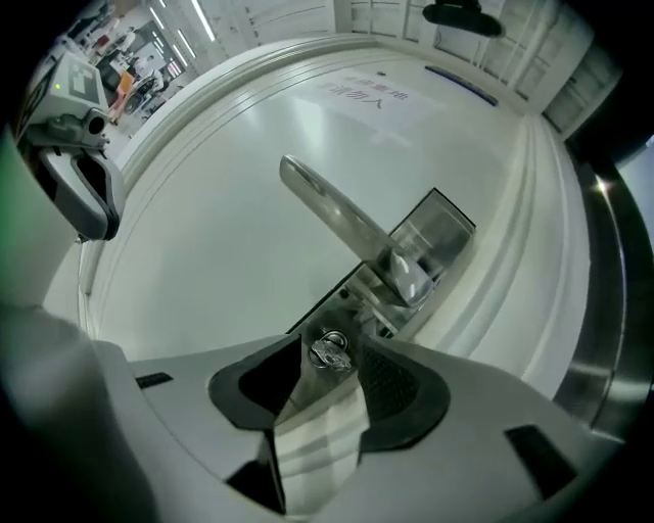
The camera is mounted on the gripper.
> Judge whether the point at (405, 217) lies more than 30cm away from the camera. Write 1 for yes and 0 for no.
0
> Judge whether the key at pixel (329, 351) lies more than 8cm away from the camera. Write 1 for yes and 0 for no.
1
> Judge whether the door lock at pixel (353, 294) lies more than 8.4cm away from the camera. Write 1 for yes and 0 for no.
1
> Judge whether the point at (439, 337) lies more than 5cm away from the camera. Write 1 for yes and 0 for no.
1
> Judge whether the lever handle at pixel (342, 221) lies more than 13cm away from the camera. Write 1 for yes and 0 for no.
0
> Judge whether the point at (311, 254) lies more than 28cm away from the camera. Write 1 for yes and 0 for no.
0
